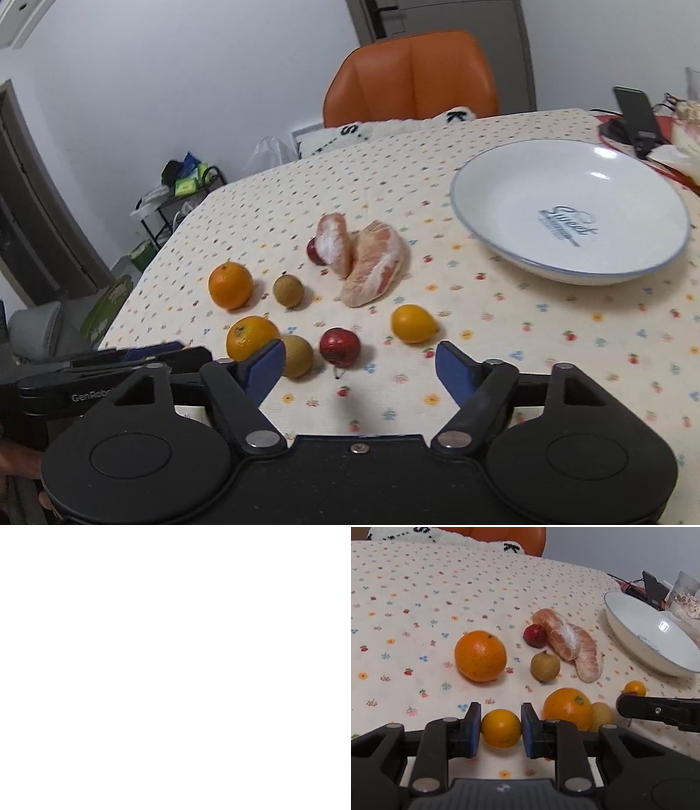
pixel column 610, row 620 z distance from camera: 0.35 m
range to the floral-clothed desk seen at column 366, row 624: 0.21 m
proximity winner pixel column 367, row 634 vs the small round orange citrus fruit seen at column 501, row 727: the small round orange citrus fruit seen at column 501, row 727
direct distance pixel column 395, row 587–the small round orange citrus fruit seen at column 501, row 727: 0.23 m
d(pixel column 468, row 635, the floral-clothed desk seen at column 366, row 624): 0.11 m
